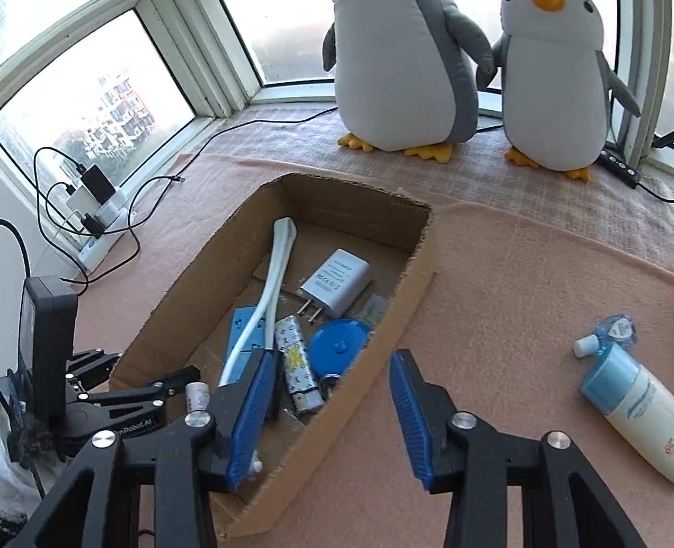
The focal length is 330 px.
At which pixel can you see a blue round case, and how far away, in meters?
[337,345], 0.227 meters

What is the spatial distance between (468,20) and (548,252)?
240 mm

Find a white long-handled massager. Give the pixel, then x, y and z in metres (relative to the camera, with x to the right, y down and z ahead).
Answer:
(275, 276), at (-0.051, 0.002, 0.270)

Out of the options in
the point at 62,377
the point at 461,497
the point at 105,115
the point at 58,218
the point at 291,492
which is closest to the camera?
the point at 461,497

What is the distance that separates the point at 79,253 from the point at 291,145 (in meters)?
0.402

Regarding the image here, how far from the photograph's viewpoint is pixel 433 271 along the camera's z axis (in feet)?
0.830

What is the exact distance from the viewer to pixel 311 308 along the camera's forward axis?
271 millimetres

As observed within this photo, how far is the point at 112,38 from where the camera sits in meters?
0.381

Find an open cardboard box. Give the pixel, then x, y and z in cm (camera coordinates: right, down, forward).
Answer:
(413, 276), at (4.8, 0.2, 20.4)

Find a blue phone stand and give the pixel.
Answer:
(239, 329)

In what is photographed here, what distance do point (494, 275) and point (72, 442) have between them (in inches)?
12.71

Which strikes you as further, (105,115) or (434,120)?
(105,115)

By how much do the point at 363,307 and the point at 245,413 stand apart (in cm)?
17.9

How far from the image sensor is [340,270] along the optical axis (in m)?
0.251

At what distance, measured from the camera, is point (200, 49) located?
0.488 m

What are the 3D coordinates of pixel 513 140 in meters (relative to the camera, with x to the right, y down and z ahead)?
(0.192, -0.144, 0.296)

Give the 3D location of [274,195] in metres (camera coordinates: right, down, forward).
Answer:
(-0.060, -0.076, 0.307)

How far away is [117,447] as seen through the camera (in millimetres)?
59

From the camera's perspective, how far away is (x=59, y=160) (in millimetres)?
379

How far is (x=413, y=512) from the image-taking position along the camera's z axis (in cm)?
16.5

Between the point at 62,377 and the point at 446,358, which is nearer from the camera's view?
the point at 62,377

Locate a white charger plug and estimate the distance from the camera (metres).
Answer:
[337,283], 0.245 metres
